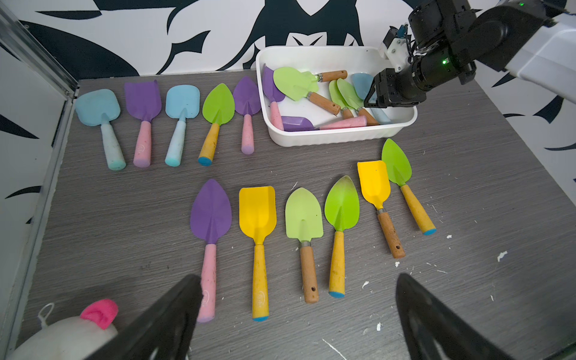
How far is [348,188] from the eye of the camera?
419mm

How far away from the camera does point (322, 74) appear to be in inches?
21.32

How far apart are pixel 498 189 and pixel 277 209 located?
53.2 cm

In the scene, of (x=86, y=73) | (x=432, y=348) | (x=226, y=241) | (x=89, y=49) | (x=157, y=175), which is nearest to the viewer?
(x=432, y=348)

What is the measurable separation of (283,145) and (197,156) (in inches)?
7.14

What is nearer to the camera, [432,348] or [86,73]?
[432,348]

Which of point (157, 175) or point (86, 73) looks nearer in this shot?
point (157, 175)

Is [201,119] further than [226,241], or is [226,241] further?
[201,119]

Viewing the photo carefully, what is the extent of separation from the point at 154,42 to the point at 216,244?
1.492ft

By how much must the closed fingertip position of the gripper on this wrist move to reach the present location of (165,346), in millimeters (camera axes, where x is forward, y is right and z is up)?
(-19, -49, -11)

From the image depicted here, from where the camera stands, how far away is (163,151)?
416 mm

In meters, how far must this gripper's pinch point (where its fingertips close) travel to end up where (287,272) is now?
0.279

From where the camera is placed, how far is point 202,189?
0.381 m

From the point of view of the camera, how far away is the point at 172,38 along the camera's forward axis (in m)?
0.469

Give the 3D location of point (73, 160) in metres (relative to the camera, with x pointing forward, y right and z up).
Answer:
(0.385, -0.422, 0.023)

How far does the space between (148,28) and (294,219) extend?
49.9cm

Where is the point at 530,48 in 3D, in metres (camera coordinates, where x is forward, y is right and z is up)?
(0.232, 0.275, 0.136)

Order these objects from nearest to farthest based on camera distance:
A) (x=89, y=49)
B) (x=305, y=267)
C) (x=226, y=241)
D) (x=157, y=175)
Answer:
(x=305, y=267) → (x=226, y=241) → (x=157, y=175) → (x=89, y=49)

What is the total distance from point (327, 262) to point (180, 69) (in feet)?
1.864

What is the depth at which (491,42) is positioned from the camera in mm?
251

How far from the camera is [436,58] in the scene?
1.043 feet

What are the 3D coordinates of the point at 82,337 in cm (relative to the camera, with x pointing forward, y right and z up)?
(24.0, -25.3, -18.4)

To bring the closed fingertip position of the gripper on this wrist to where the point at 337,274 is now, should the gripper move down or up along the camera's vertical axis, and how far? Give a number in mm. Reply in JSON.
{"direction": "down", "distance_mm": 104}

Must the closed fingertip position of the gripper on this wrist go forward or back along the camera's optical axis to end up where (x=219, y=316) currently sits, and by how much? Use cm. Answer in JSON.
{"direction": "forward", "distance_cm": 21.6}

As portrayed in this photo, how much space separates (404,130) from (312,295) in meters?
0.439

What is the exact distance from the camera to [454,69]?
1.013 ft

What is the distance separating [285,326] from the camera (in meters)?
0.318
